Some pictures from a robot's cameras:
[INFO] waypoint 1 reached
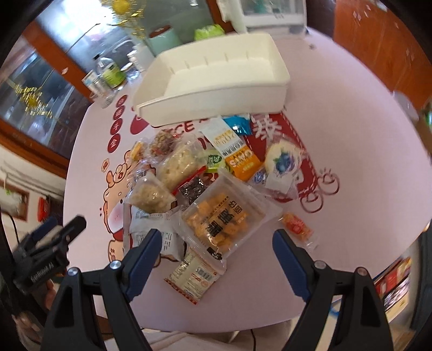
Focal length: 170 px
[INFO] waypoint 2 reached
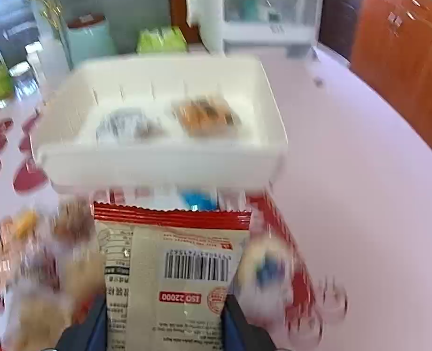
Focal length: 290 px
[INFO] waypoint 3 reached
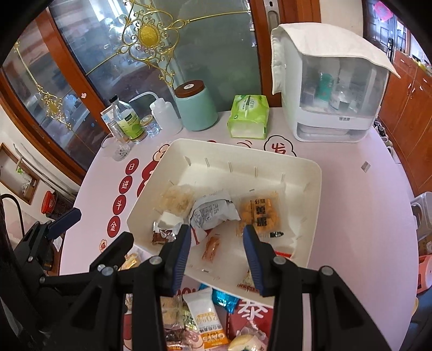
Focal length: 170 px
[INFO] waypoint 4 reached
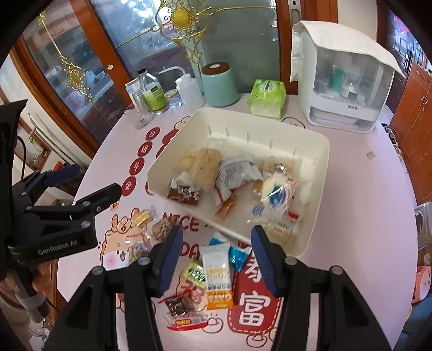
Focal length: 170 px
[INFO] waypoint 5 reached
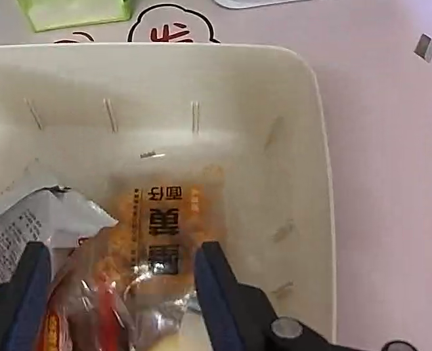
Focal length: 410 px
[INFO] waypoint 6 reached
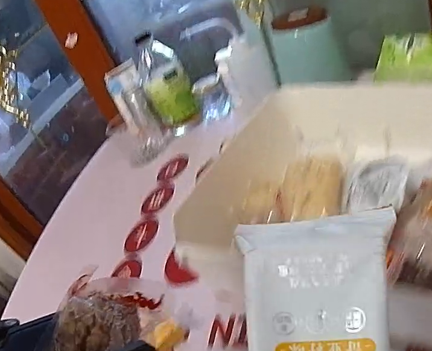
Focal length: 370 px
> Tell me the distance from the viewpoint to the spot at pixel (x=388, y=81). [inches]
18.2
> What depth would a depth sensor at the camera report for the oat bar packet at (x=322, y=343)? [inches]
3.4
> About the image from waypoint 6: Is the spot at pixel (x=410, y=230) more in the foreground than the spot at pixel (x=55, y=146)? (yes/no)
Yes.
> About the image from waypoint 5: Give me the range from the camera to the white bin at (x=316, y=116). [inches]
8.2
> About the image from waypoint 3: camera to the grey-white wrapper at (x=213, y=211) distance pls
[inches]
11.6
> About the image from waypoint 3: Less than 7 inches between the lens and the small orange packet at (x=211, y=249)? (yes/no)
No.
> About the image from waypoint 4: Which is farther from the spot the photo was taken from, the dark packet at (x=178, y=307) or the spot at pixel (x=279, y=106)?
spot at pixel (x=279, y=106)
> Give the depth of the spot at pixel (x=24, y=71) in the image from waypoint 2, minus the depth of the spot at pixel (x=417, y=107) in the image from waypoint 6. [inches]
7.6
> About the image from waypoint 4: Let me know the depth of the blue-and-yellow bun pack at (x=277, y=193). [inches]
9.9
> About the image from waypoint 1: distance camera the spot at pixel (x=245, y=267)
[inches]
8.8
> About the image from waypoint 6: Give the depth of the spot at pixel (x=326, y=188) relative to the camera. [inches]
12.5
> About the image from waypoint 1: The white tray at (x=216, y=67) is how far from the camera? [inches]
14.9
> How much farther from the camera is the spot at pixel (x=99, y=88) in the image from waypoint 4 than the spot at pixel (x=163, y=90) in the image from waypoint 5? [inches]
33.3
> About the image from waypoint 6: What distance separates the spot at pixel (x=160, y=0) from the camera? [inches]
25.5
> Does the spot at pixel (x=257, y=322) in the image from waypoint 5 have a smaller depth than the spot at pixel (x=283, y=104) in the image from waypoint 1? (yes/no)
Yes.
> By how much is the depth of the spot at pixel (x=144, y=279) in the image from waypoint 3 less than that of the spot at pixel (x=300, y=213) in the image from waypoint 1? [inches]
6.5
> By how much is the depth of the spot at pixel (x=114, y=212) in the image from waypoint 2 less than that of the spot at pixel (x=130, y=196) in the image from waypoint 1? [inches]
5.7
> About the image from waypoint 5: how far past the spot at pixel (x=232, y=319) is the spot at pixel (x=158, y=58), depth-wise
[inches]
5.6
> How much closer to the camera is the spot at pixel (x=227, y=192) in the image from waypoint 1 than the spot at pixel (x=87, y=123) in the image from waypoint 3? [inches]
35.8
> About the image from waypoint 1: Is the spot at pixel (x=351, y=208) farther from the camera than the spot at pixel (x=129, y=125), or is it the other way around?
spot at pixel (x=129, y=125)
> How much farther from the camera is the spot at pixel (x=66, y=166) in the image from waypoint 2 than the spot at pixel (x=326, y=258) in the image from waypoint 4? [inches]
3.0
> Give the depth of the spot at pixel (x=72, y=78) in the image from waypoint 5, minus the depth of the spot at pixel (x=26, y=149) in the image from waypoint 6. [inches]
-47.7
